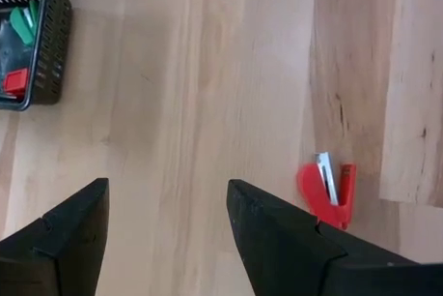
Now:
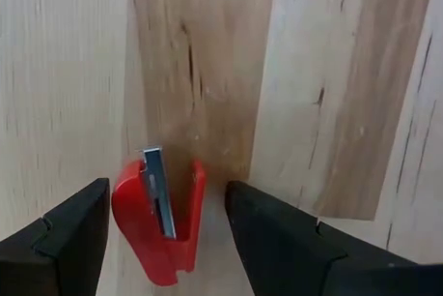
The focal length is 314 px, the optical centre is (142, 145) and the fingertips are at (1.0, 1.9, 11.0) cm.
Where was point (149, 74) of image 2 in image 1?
[316, 118]
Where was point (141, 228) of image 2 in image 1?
[317, 197]
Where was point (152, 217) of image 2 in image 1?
[324, 191]
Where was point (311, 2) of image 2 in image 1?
[411, 84]
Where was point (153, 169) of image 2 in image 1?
[323, 165]
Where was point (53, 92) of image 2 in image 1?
[262, 128]
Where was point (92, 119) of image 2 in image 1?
[282, 140]
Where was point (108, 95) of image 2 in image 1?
[292, 129]
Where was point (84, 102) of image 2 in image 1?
[279, 132]
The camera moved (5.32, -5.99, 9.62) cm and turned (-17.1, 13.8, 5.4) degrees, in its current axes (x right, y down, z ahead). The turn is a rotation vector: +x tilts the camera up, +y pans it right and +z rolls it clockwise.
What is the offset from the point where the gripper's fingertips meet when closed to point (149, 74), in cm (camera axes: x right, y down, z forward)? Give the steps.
Same point in image 1: (316, 118)
Lens distortion: small
With the camera's turn undone = (316, 118) rotated by (17.1, -13.8, -5.4) degrees = (229, 13)
Parallax in x = 229 - 149 = 80 px
Pixels from centre = 229 - 142 = 87 px
Depth = (focal length × move right - pixels from centre × move ahead) / parallax = (314 × 5.32 - 87 × 9.62) / 80 = (1670.48 - 836.94) / 80 = 833.54 / 80 = 10.4 cm
Right of the camera = (x - centre x) × depth / focal length = (149 - 142) × 10.4 / 314 = 0.2 cm
Down from the camera = (y - centre y) × depth / focal length = (74 - 145) × 10.4 / 314 = -2.4 cm
Offset = (right, down, depth) - fingertips = (0.2, -2.4, 10.4) - (1.0, 1.9, 11.0) = (-0.8, -4.3, -0.6) cm
Between the fingers? no
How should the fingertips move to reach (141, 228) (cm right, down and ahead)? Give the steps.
Same point in image 1: (317, 197)
Lens distortion: small
With the camera's turn undone = (317, 197) rotated by (17.1, -13.8, -5.4) degrees = (228, 90)
Parallax in y = 90 - 228 = -138 px
Pixels from centre = 90 - 145 = -55 px
Depth = (focal length × move down - pixels from centre × move ahead) / parallax = (314 × (-5.99) - (-55) × 9.62) / (-138) = (-1880.86 - (-529.1)) / (-138) = -1351.76 / (-138) = 9.8 cm
Right of the camera = (x - centre x) × depth / focal length = (141 - 142) × 9.8 / 314 = 0.0 cm
Down from the camera = (y - centre y) × depth / focal length = (228 - 145) × 9.8 / 314 = 2.6 cm
Offset = (right, down, depth) - fingertips = (0.0, 2.6, 9.8) - (1.0, 1.9, 11.0) = (-1.0, 0.7, -1.2) cm
Between the fingers? yes
